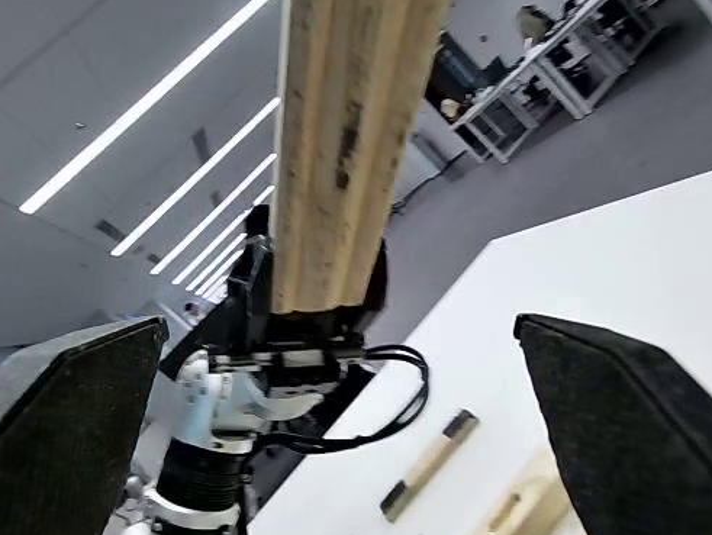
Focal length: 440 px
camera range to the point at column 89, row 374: 6.8 centimetres
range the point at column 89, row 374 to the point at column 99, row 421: 0.9 centimetres
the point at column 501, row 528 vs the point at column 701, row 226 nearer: the point at column 501, row 528
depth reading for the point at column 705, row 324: 32.2 centimetres
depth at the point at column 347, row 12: 11.5 centimetres
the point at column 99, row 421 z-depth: 7.1 centimetres
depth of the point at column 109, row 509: 7.3 centimetres
